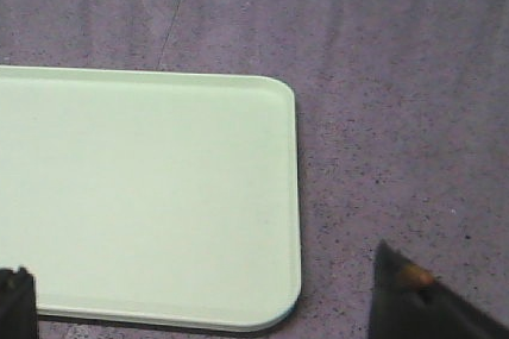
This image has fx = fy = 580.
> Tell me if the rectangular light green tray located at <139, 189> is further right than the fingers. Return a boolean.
false
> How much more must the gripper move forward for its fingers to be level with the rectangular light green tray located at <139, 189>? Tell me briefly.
Approx. 11.0 inches.
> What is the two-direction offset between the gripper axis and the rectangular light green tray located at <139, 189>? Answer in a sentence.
The gripper should go 1.5 inches to the left and 4.1 inches down.
